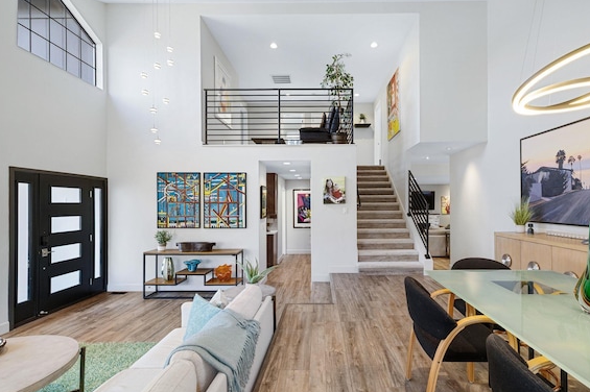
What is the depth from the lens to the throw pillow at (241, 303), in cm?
251.5
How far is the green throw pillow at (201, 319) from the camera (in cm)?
218.0
